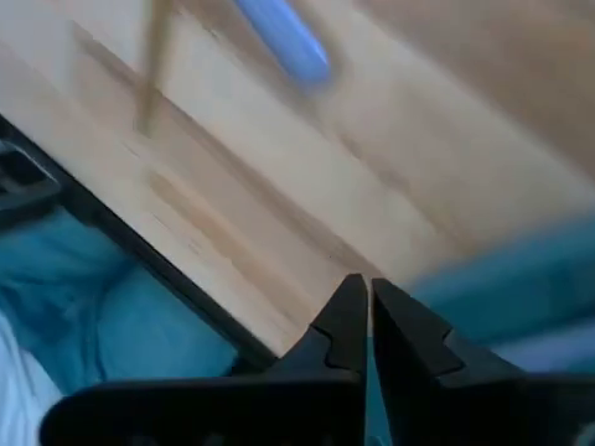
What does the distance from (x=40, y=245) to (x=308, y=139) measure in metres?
0.461

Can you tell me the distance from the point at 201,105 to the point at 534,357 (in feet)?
0.629

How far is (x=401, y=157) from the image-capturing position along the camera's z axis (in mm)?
164

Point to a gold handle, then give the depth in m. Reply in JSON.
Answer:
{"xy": [158, 61], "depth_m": 0.208}

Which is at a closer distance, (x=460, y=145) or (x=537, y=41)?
(x=537, y=41)

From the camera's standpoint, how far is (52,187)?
0.859ft

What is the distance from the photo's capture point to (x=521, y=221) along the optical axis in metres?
0.149

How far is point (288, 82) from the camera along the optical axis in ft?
0.581

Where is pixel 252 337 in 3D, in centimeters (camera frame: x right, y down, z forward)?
(-2.6, 6.9, 24.4)

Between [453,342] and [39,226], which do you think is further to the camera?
[39,226]

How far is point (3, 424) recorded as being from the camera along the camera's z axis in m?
0.489

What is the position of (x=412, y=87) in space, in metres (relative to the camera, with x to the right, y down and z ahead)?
(0.045, -0.053, 0.152)

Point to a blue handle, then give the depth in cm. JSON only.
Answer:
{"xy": [284, 36], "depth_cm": 15.7}

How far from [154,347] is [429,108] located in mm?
457

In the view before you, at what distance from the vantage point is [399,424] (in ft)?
0.242

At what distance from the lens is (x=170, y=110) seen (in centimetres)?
21.6

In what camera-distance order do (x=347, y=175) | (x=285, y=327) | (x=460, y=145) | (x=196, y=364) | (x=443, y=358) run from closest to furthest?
1. (x=443, y=358)
2. (x=460, y=145)
3. (x=347, y=175)
4. (x=285, y=327)
5. (x=196, y=364)

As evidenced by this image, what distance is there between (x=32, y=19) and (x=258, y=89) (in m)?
0.152

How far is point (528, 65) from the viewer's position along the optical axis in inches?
5.12
